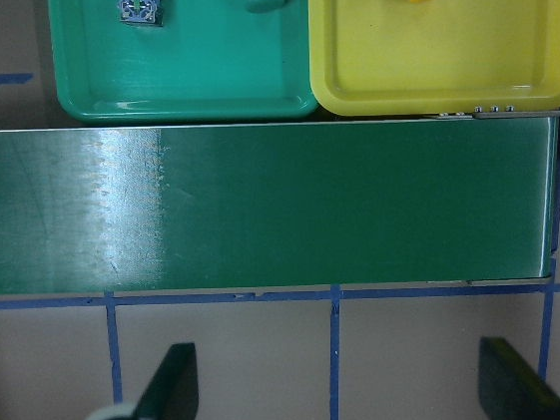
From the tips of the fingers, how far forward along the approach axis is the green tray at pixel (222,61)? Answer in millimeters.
The green tray at pixel (222,61) is 319 mm ahead.
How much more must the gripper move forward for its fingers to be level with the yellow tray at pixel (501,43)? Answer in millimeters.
About 324 mm.
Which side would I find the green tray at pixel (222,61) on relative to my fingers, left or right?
My answer: left.
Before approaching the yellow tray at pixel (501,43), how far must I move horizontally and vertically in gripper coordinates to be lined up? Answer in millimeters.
The alignment correction needed for the yellow tray at pixel (501,43) in the gripper frame is 188 mm right and 163 mm up.
